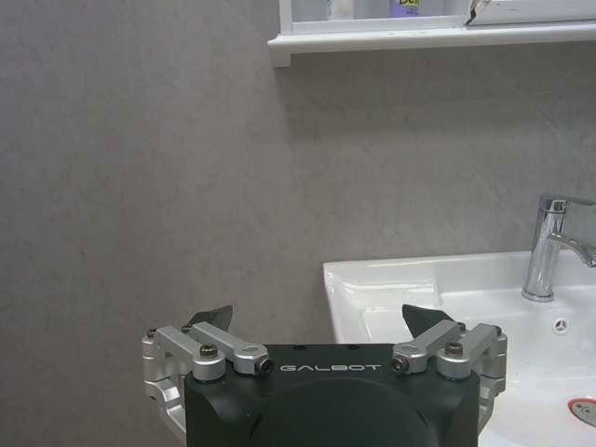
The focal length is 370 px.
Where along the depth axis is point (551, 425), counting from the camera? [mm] 549 millimetres
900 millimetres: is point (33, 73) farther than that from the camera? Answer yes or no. no
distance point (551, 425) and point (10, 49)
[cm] 107.9 centimetres
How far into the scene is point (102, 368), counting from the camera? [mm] 769 millimetres
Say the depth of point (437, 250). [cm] 72.5 centimetres
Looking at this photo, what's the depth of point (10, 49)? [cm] 63.4 centimetres
